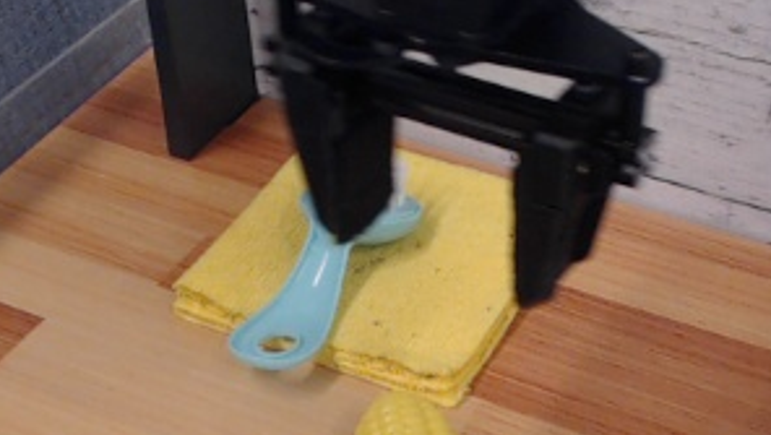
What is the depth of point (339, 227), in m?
0.403
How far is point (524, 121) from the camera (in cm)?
36.0
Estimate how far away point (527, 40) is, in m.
0.348
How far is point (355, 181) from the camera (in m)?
0.402
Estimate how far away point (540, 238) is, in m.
0.366
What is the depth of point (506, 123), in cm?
36.3
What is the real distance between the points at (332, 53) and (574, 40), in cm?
6.4
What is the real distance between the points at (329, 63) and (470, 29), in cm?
4.6
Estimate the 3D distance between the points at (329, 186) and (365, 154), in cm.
1.6
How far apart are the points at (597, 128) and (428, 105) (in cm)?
4.4
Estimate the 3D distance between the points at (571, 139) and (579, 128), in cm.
0.4
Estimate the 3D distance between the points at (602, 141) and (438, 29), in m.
0.044
